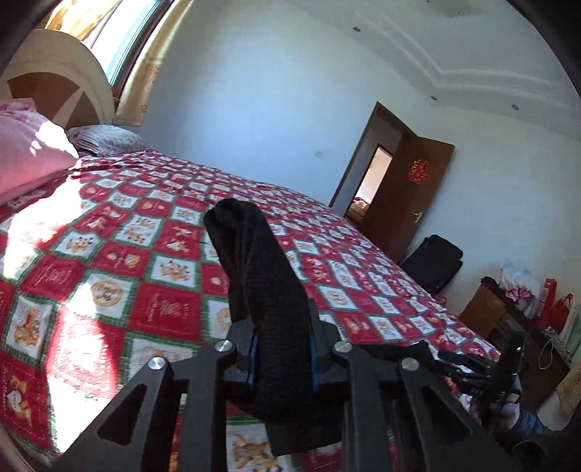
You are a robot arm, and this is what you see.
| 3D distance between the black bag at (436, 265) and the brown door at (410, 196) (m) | 1.03 |
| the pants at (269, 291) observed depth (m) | 0.10 |
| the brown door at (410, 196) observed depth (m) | 2.54 |
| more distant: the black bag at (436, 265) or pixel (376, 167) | pixel (376, 167) |
